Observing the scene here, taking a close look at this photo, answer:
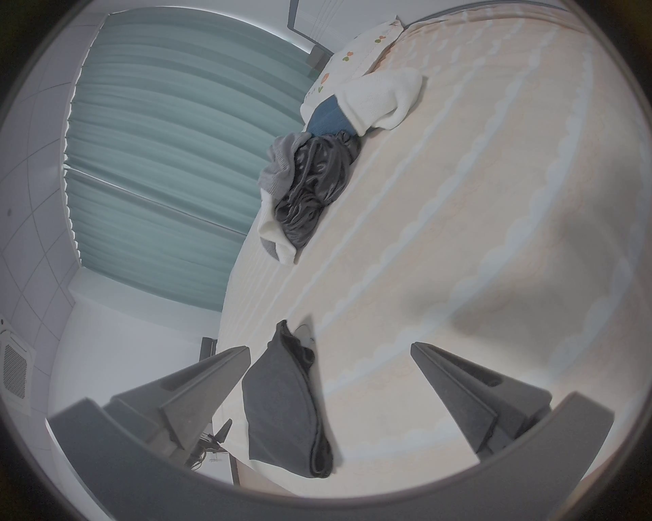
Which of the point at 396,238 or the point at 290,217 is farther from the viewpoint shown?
the point at 290,217

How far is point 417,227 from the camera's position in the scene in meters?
0.155

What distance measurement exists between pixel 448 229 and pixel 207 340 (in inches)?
120.48

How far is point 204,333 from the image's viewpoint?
2.214 m

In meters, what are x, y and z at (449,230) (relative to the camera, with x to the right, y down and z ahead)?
(0.103, -0.026, 0.127)

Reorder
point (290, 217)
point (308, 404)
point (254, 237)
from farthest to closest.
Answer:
1. point (254, 237)
2. point (290, 217)
3. point (308, 404)

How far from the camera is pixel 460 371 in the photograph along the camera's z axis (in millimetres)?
52

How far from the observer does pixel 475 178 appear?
0.113m

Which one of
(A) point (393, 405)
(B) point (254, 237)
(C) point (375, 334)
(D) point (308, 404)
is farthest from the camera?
(B) point (254, 237)

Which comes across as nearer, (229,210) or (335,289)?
(335,289)

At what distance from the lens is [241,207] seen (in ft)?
5.133

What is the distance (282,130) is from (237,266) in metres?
1.141

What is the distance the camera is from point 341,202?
0.286 meters

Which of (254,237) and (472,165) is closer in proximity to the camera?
(472,165)

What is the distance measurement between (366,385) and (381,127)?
0.347 meters

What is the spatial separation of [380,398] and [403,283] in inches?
4.17

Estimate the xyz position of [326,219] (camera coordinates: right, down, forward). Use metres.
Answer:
(0.002, -0.073, 0.310)

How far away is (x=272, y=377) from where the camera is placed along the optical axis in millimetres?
257

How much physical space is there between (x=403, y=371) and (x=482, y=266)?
10.1 centimetres

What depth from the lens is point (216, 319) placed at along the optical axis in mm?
2463

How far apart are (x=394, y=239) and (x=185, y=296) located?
2993mm

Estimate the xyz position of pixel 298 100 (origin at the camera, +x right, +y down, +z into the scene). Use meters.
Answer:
(-0.211, -1.240, 1.063)

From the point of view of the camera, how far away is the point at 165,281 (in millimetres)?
1892
